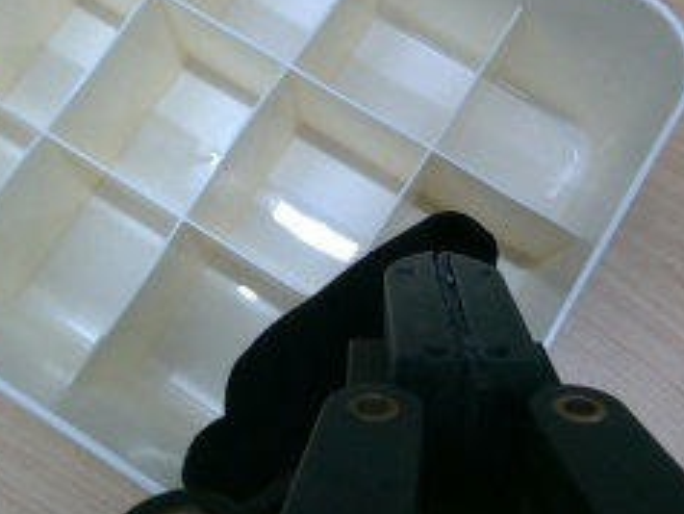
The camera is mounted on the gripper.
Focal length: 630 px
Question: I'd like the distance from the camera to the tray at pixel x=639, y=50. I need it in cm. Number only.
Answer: 20.1

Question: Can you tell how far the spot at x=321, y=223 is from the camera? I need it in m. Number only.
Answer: 0.255

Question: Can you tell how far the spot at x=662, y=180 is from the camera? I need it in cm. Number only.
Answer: 25.4

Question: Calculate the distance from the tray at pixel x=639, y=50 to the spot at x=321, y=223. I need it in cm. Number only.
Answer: 13.1

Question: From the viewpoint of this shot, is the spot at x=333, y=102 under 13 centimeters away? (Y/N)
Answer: N.

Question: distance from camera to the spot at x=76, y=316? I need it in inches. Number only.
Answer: 9.9

